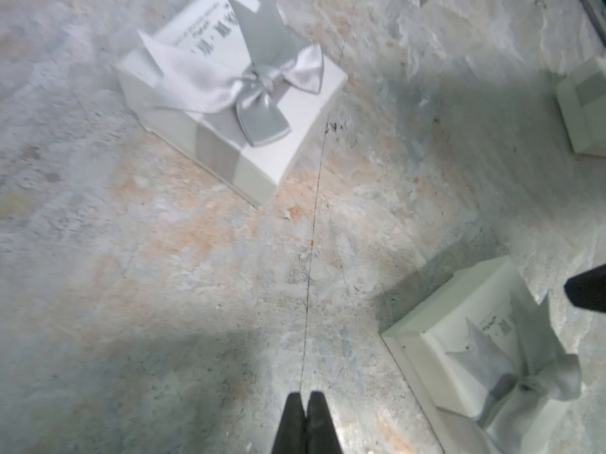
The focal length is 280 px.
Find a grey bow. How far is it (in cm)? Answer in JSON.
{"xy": [200, 86], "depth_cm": 10.6}
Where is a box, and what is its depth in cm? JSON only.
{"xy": [252, 168], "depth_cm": 11.5}
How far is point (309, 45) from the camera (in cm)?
12.8
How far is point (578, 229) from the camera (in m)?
0.232
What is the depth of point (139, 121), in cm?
13.2
